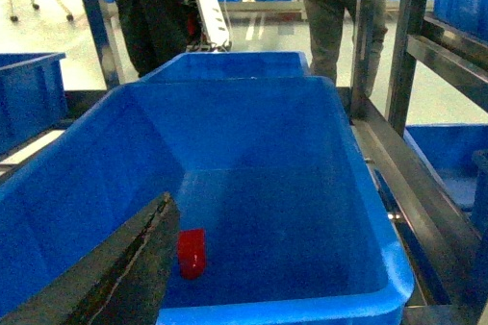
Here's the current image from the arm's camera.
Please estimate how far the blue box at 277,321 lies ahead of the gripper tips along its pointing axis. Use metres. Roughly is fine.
0.05
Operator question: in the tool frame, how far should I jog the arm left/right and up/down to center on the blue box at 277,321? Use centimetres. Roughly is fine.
left 2, then down 13
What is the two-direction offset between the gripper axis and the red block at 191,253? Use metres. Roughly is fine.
left 0.14, then down 0.28
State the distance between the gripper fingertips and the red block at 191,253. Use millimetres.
388
